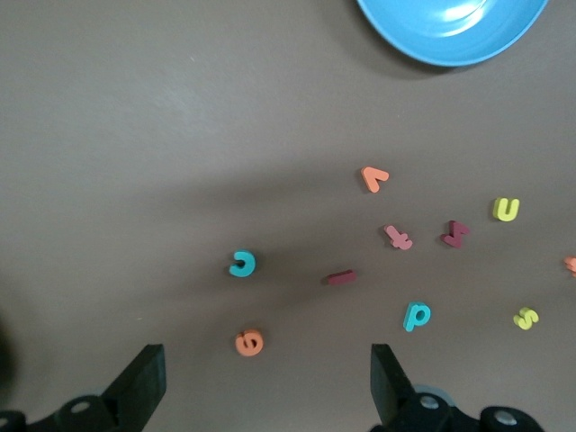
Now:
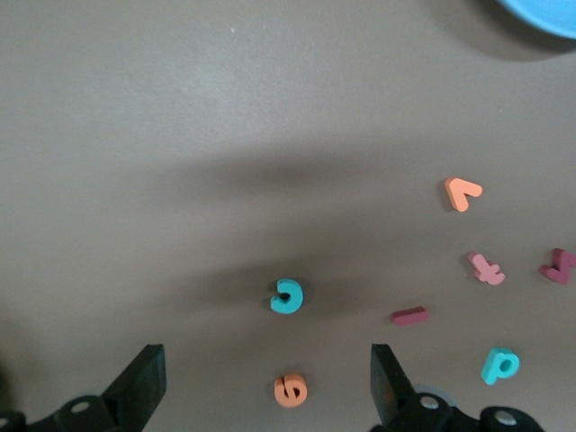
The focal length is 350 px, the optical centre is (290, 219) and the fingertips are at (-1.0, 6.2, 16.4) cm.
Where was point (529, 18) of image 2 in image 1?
[407, 51]
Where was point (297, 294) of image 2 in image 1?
[250, 260]
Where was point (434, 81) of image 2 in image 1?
[346, 94]
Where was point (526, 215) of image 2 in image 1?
[425, 195]
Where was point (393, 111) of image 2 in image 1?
[318, 117]
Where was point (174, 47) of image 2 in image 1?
[148, 71]
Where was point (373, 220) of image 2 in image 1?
[308, 201]
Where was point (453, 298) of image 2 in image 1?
[374, 262]
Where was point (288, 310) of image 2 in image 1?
[244, 274]
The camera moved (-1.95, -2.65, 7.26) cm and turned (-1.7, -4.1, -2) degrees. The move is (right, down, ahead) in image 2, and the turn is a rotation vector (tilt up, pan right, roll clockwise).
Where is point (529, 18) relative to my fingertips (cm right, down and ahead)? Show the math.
In image 1: (407, 51)
Lens distortion: small
With the camera's turn undone = (407, 51) rotated by (1.7, 4.1, 2) degrees = (444, 38)
Disparity in x = 444 − 529 = -85 px
Pixels from centre = 444 − 290 = 154 px
Depth = (focal length × move right − pixels from centre × move ahead) ÷ disparity = (350 × (-1.95) − 154 × 7.26) ÷ (-85) = (-682.5 − 1118.04) ÷ (-85) = -1800.54 ÷ (-85) = 21.2 cm
Right of the camera ≈ 14.6 cm
Down from the camera ≈ -12.3 cm
Offset = (right, down, depth) − fingertips = (14.6, -12.3, 21.2) − (-1.0, 6.2, 16.4) = (15.6, -18.5, 4.8) cm
Between the fingers? no
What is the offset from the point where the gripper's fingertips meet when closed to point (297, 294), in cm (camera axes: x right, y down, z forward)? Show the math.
In image 1: (250, 260)
Lens distortion: small
With the camera's turn undone = (250, 260) rotated by (1.7, 4.1, 2) degrees = (274, 248)
Disparity in y = 248 − 294 = -46 px
Pixels from centre = 248 − 219 = 29 px
Depth = (focal length × move down − pixels from centre × move ahead) ÷ disparity = (350 × (-2.65) − 29 × 7.26) ÷ (-46) = (-927.5 − 210.54) ÷ (-46) = -1138.04 ÷ (-46) = 24.7 cm
Right of the camera = (x − centre x) × depth ÷ focal length = (297 − 290) × 24.7 ÷ 350 = 0.5 cm
Down from the camera = (y − centre y) × depth ÷ focal length = (294 − 219) × 24.7 ÷ 350 = 5.3 cm
Offset = (right, down, depth) − fingertips = (0.5, 5.3, 24.7) − (-1.0, 6.2, 16.4) = (1.5, -0.9, 8.3) cm
Between the fingers? no
